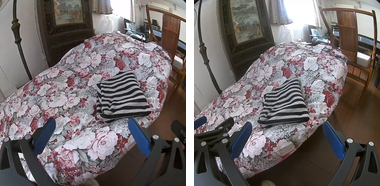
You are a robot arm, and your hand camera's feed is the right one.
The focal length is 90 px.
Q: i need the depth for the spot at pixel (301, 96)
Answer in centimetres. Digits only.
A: 36.6
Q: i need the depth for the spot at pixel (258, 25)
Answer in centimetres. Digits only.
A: 78.1
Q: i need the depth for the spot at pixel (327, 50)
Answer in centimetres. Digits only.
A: 42.1
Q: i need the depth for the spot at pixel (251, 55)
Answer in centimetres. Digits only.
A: 87.6
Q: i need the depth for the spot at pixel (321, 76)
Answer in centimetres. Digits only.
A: 39.7
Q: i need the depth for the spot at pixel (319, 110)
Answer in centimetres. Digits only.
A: 33.1
